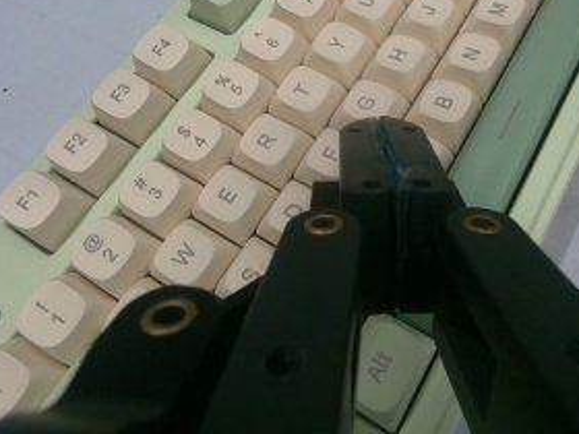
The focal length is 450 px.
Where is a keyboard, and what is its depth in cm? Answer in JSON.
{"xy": [462, 36], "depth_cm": 13.8}
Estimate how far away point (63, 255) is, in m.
0.12
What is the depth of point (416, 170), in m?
0.09
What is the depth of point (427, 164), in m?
0.09
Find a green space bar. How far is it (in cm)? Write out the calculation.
Position in the image: (489, 168)
Edge pixels: (503, 79), (556, 106)
Span in the image = √((556 - 503)² + (106 - 79)²) = 59 px
True span ≈ 1.6 cm
Distance from the camera = focal length · true span / span in the image = 450 · 1.6 / 59 = 12.2 cm
